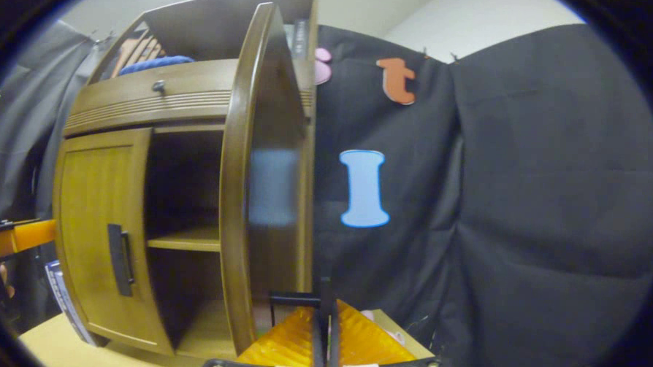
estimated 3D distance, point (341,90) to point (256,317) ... 34 inches
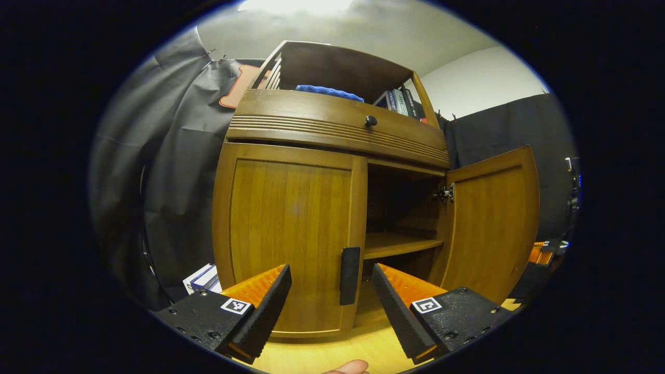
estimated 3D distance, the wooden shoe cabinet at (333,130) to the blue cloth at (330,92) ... 6 inches
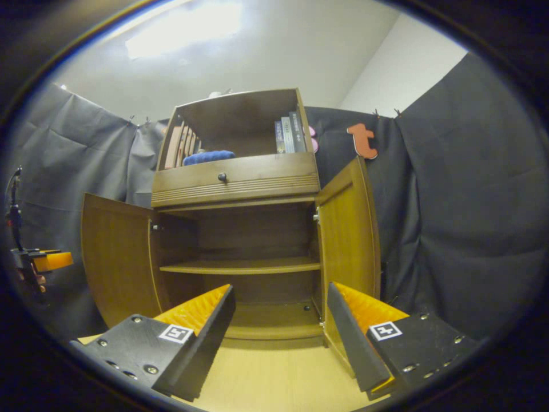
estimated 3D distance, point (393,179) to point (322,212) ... 30 inches
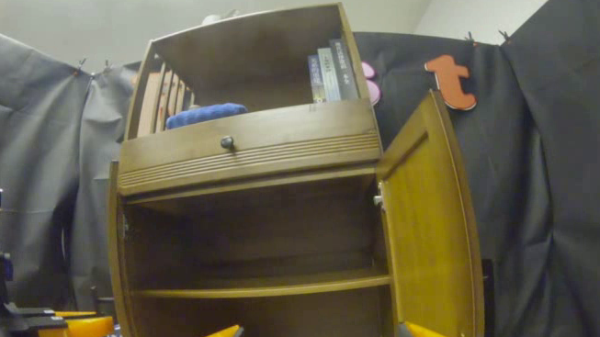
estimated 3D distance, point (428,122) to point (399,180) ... 6 inches
